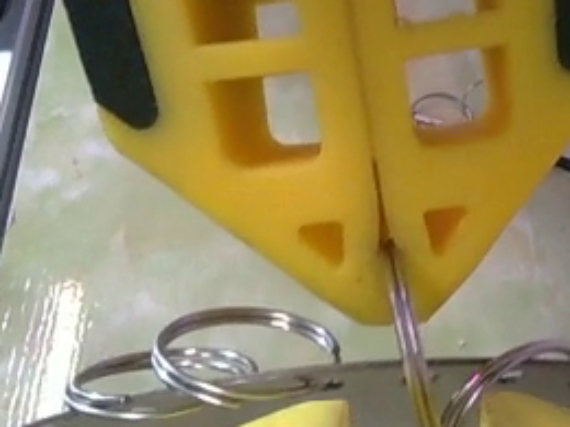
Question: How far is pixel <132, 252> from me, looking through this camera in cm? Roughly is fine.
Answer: 29 cm or so.

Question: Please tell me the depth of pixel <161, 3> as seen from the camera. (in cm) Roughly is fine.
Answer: The depth is 8 cm.

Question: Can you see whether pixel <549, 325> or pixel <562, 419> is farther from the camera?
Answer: Pixel <549, 325>, I'd say.

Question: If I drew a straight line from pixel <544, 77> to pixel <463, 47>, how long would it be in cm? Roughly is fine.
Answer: roughly 1 cm

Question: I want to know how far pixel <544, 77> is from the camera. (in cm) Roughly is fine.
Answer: It's about 8 cm away.

